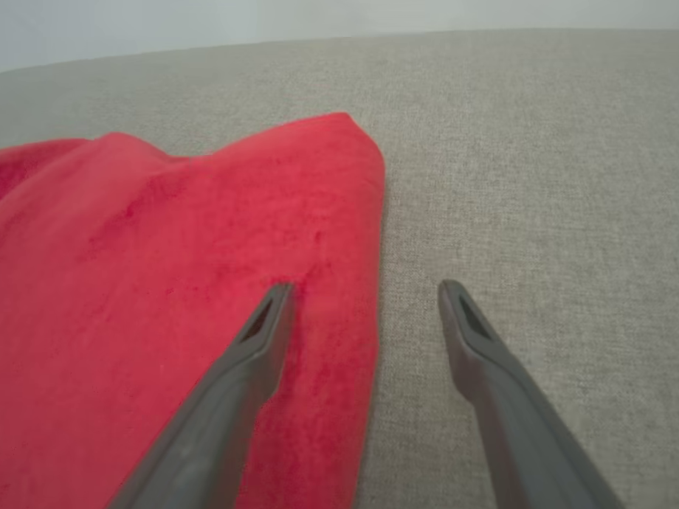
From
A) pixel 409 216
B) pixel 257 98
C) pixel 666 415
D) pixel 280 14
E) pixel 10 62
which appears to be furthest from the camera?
pixel 10 62

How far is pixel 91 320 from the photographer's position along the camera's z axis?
0.13 metres

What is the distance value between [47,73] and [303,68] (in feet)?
0.99

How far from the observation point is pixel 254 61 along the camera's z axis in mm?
310

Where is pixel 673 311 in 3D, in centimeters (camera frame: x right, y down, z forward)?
(11.5, 1.9, 10.9)

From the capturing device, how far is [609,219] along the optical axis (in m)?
0.14

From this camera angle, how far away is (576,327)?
0.374 feet

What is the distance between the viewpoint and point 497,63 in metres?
0.24

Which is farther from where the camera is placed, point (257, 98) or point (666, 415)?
point (257, 98)

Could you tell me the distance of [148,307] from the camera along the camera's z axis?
0.13 meters

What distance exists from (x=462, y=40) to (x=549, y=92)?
0.351 feet

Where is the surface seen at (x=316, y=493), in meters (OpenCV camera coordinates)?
(-0.006, 0.064, 0.092)

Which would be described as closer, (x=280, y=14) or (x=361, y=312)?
(x=361, y=312)

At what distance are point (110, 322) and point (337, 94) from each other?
0.617 ft

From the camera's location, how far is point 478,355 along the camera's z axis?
7.9cm

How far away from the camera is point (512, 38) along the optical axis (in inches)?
10.62

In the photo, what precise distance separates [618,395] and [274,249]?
0.397 ft

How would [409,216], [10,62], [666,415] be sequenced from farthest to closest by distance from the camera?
1. [10,62]
2. [409,216]
3. [666,415]

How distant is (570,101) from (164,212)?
0.701ft

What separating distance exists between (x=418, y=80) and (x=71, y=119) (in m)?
0.25

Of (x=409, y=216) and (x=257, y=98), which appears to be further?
(x=257, y=98)

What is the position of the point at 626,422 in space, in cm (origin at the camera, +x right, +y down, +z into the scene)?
(8.6, 5.0, 9.4)

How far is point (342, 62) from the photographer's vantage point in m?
0.28
